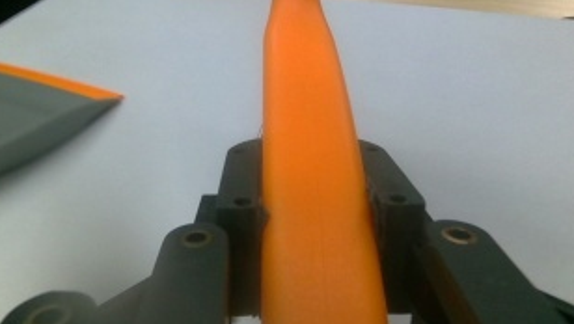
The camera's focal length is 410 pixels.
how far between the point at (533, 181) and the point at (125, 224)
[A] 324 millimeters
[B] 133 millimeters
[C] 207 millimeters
C

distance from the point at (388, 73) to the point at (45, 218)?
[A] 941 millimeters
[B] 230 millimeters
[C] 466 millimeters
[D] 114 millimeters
B

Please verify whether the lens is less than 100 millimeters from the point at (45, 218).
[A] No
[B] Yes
A

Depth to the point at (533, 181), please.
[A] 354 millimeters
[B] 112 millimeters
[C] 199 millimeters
C

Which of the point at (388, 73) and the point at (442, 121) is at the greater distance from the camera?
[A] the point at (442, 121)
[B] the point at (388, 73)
B

